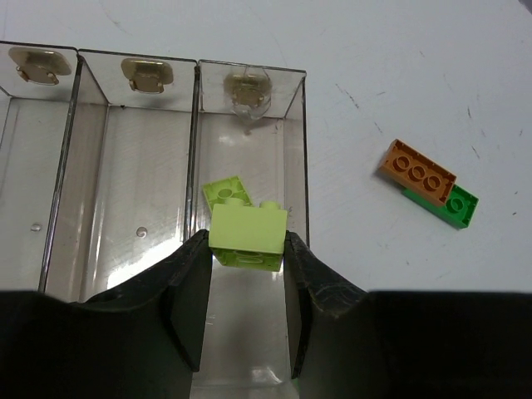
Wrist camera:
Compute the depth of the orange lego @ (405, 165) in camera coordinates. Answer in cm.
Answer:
The orange lego @ (405, 165) is at a depth of 29.0 centimetres.
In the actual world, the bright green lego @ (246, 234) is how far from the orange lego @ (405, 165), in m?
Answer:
The direct distance between the bright green lego @ (246, 234) and the orange lego @ (405, 165) works out to 0.211 metres.
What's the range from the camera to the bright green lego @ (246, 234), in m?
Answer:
From where the picture was taken, the bright green lego @ (246, 234) is about 0.135 metres away.
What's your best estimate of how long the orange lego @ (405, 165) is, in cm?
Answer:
End to end, the orange lego @ (405, 165) spans about 6.5 centimetres.
